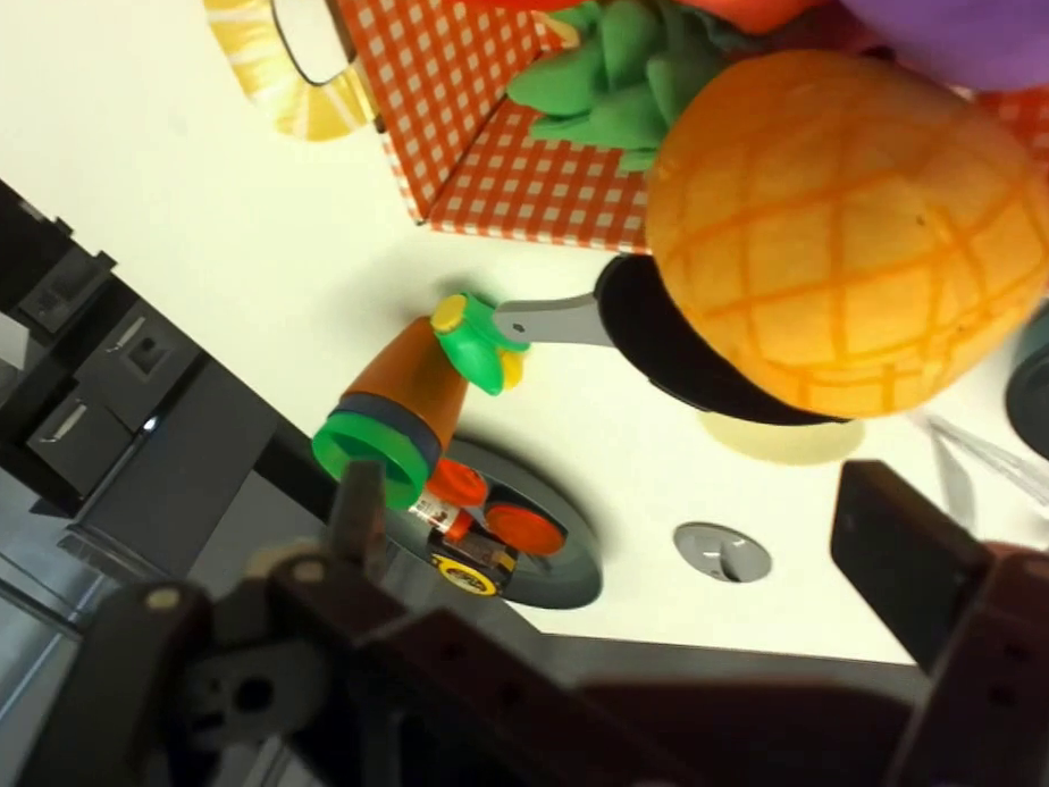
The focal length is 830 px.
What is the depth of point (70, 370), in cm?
221.9
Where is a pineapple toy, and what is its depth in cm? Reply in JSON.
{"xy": [850, 232], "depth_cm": 17.9}
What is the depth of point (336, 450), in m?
0.523
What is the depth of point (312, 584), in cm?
11.2
